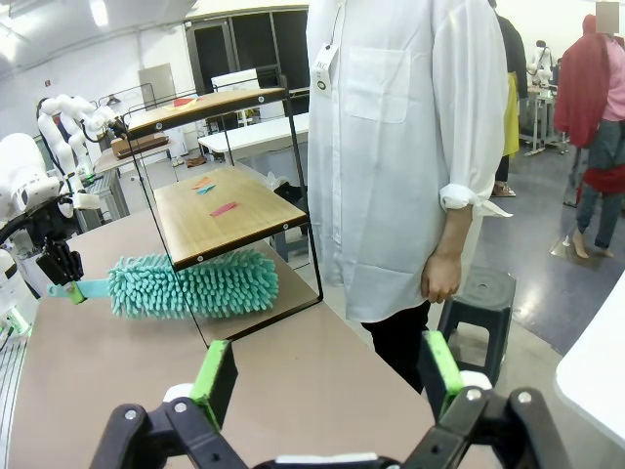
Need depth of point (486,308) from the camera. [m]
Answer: 1.12 m
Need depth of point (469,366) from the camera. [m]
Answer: 1.25 m
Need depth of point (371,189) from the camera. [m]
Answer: 0.64 m
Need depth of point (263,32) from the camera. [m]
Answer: 6.18 m
